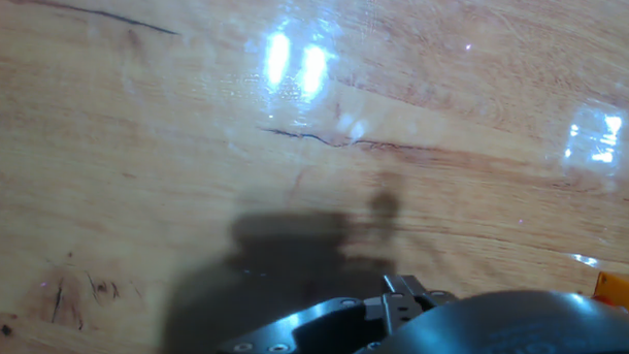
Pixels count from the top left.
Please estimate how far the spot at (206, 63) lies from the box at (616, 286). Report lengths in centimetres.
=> 42.4 centimeters
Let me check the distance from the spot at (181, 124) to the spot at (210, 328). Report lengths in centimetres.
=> 18.7 centimeters
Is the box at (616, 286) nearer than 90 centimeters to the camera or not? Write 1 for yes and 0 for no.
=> 1
